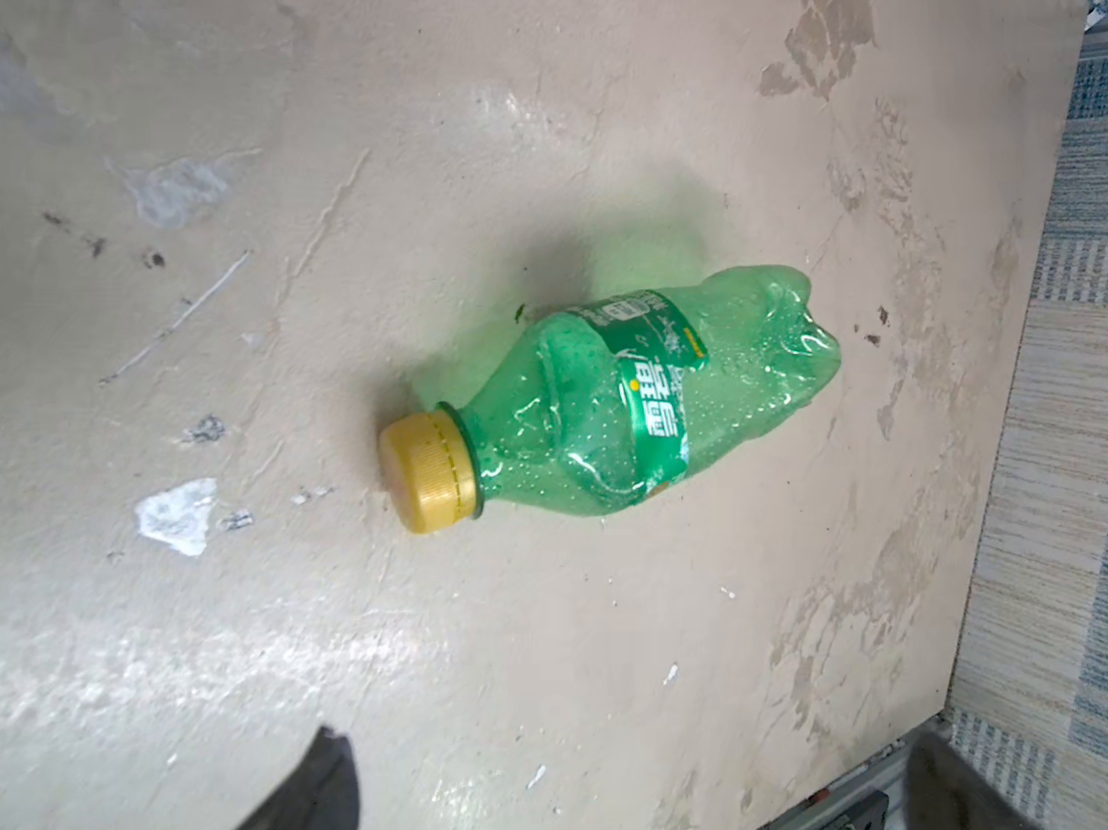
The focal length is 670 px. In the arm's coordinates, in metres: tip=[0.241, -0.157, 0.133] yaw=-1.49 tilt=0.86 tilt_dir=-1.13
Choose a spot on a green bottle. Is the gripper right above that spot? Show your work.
Green bottle: pixel (638, 383)
Where the gripper would land: (276, 526)
Error right in the image ≈ 0.082 m
Error up in the image ≈ 0.031 m
Image right, in the arm's axes = (cos(yaw), sin(yaw)) = (cos(-1.49), sin(-1.49)) = (0.081, -0.997)
Image up, in the arm's axes = (-sin(yaw), cos(yaw)) = (0.997, 0.081)
Move = error right × image right + error up × image up = 0.082 × (0.081, -0.997) + 0.031 × (0.997, 0.081) = (0.038, -0.079) m
New position = tip + move = (0.241, -0.157) + (0.038, -0.079) = (0.279, -0.236) m
Length of the move = √(0.038² + (-0.079)²) = 0.088 m
Lined up (within 0.02 m)? 0.088 ≥ 0.02, so no
